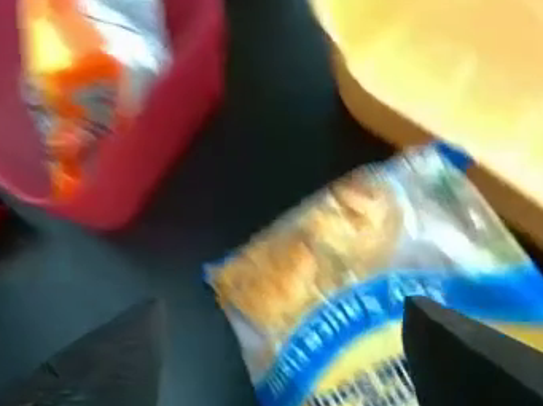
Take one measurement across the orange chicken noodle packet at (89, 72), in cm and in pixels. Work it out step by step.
Real span ≈ 5.0 cm
Endpoints: (25, 76), (163, 68)
Apparent span = √((163 − 25)² + (76 − 68)²) = 138 px
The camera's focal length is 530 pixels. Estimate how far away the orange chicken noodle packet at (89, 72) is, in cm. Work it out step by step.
Distance from the camera = focal length × real span / apparent span = 530 × 5.0 / 138 = 19.2 cm
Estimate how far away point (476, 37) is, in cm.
27.4
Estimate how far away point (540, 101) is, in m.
0.261
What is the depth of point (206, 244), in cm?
27.0
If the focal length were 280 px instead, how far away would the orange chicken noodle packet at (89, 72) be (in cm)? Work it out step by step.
Distance from the camera = focal length × real span / apparent span = 280 × 5.0 / 138 = 10.1 cm
